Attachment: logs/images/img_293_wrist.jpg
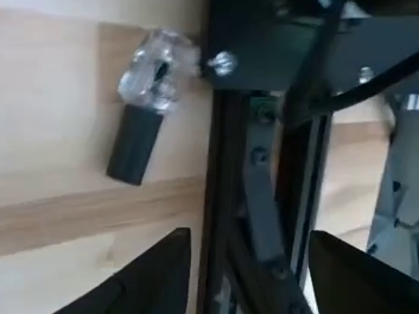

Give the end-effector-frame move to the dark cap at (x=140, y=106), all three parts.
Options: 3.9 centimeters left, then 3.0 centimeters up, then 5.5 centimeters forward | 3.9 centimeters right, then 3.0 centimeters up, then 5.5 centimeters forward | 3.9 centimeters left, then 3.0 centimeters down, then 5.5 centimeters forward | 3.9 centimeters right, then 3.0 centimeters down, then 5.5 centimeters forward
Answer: 3.9 centimeters left, then 3.0 centimeters up, then 5.5 centimeters forward
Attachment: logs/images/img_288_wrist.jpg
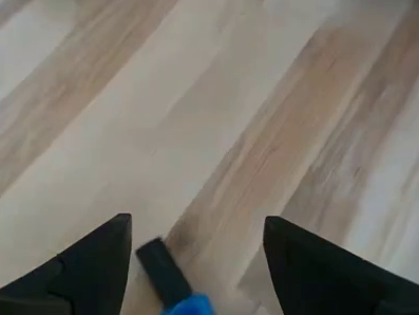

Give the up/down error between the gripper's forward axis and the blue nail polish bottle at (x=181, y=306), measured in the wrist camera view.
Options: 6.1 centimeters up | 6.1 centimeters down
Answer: 6.1 centimeters down
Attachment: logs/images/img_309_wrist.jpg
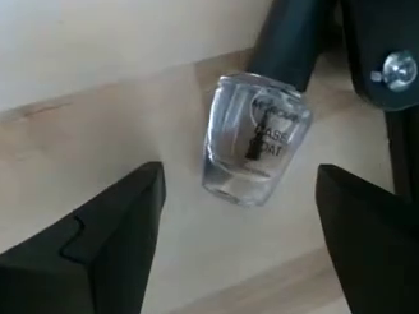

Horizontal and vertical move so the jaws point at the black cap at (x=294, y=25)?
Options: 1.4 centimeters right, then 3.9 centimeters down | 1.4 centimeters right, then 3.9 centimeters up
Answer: 1.4 centimeters right, then 3.9 centimeters up
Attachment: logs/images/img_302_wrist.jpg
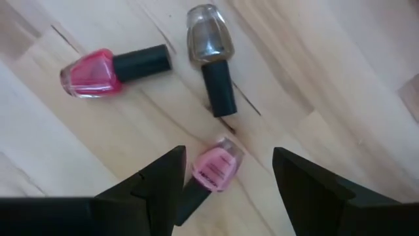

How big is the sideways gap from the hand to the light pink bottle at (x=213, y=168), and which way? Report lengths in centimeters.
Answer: 0.8 centimeters left.
